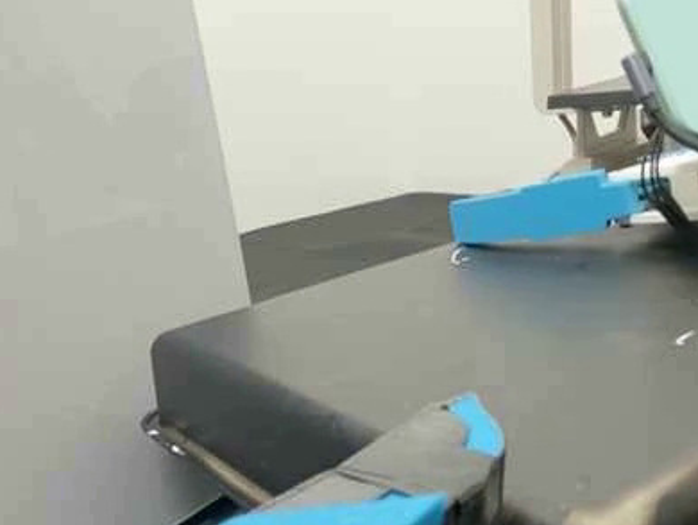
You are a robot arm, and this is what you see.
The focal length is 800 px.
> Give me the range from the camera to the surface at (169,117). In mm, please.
395 mm
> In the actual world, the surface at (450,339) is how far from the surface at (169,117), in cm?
17.9 cm
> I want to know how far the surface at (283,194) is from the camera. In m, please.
1.249 m
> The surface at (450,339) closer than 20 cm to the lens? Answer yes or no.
No
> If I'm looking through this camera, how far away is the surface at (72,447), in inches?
14.5 in
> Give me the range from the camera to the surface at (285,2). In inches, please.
47.3 in
